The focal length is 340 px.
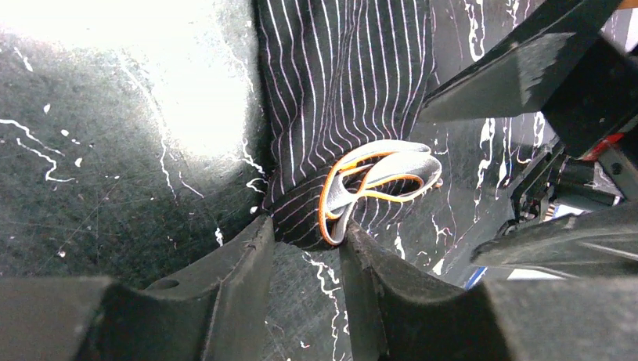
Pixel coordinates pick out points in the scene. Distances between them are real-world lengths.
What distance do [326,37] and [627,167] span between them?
0.515ft

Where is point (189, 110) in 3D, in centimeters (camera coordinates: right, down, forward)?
(-4.5, -2.4, 11.6)

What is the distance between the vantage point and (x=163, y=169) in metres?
0.12

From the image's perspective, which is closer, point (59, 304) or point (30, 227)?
point (59, 304)

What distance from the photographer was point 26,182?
9.2 centimetres

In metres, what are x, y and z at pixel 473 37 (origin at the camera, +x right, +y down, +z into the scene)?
(0.101, -0.093, 0.223)

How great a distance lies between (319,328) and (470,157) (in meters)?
0.17

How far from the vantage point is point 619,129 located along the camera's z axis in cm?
16.5

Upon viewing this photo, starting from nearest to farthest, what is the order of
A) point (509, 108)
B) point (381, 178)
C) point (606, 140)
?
point (381, 178)
point (606, 140)
point (509, 108)

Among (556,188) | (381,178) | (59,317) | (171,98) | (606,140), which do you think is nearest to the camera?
(59,317)

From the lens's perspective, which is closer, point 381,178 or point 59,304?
point 59,304

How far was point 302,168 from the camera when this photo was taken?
0.14m

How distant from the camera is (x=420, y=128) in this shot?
20.8 cm

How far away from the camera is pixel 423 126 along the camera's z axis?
209 millimetres

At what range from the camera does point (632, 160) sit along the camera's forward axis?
165mm

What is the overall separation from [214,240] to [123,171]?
4.5 centimetres

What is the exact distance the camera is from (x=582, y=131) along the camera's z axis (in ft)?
0.59

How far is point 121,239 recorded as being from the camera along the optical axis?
11.2 cm

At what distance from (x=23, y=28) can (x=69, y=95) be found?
0.060 feet

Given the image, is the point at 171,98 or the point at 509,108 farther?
the point at 509,108

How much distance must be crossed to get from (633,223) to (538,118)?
25.3 centimetres

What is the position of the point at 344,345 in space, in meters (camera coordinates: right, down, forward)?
(0.016, 0.105, 0.215)

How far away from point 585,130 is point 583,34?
0.05 metres
